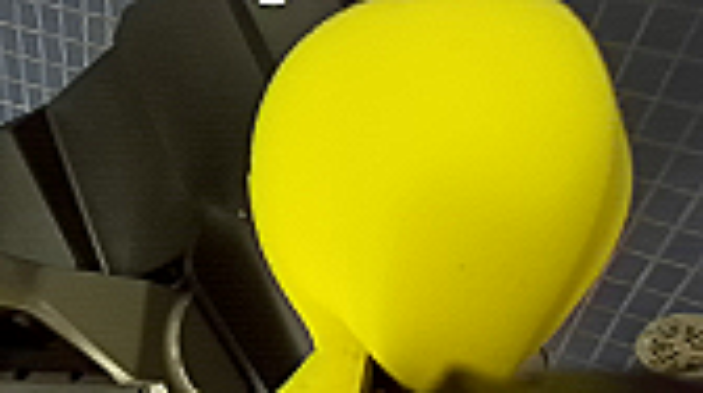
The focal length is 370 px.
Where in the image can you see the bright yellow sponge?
[441, 190]

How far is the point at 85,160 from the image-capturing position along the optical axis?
426 mm

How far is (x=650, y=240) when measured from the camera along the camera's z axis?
1.676 ft

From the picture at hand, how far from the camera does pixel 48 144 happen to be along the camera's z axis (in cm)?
43.6

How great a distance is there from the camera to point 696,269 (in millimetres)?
515

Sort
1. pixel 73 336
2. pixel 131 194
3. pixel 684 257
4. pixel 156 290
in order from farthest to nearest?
1. pixel 684 257
2. pixel 131 194
3. pixel 156 290
4. pixel 73 336

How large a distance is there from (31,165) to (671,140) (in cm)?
78.4

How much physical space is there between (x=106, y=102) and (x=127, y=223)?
13.7cm

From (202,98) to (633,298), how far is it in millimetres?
648

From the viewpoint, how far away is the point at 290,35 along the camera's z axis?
265mm

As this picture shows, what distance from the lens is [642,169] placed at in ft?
1.589

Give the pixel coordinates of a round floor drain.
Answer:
(675, 349)

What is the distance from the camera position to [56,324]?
23.2 centimetres

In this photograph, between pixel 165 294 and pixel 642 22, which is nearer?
pixel 165 294

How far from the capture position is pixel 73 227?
424mm

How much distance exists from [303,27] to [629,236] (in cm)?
53.5

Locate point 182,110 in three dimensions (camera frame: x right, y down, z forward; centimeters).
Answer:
(-14.3, -8.0, 32.7)

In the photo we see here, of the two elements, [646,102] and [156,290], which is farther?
[646,102]

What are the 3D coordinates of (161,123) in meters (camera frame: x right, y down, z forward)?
(-0.168, -0.071, 0.339)
